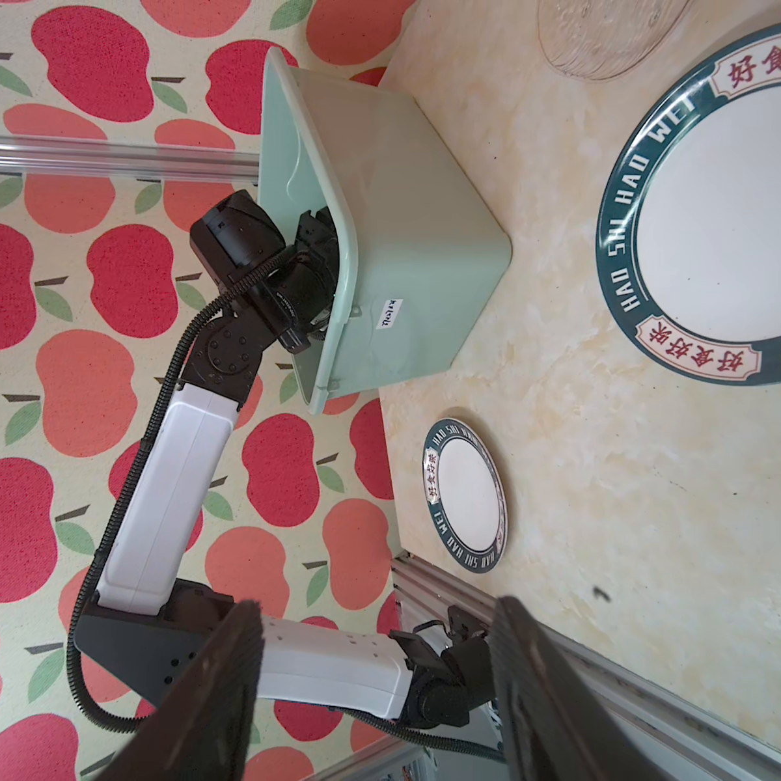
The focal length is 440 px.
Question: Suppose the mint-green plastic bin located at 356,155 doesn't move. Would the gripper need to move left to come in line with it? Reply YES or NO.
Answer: YES

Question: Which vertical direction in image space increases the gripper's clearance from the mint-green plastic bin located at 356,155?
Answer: down

